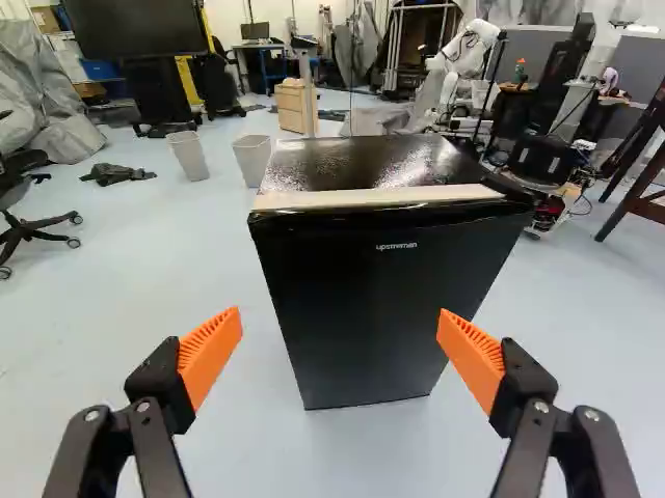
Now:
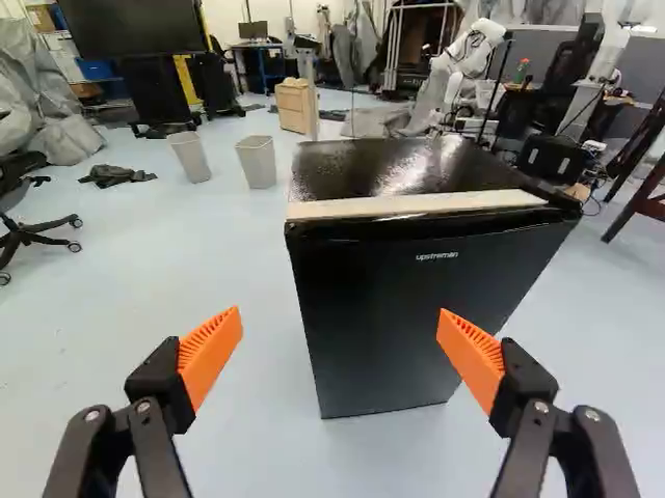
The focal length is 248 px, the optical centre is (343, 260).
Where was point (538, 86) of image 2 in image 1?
[533, 86]
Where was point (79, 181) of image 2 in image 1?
[80, 178]
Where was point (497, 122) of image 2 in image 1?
[491, 122]
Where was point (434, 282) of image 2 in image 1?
[399, 272]
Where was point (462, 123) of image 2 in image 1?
[458, 123]
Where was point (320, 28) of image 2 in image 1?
[322, 29]
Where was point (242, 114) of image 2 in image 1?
[243, 114]
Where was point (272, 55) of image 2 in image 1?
[274, 56]
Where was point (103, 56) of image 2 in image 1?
[106, 57]
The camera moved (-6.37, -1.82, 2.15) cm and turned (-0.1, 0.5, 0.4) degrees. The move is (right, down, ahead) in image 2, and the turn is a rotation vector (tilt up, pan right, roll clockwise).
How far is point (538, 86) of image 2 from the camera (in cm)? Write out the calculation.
In image 1: (533, 86)
Lens distortion: small
Without the rotation = (533, 86) rotated by (0.1, -0.5, -0.4) degrees = (529, 85)
Parallax in x = 529 - 538 = -9 px, too small to triangulate
Depth by eye ≈ 212.9 cm
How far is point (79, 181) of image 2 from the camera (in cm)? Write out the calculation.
In image 1: (80, 178)
Lens distortion: too large to triangulate
Depth by eye ≈ 239.6 cm
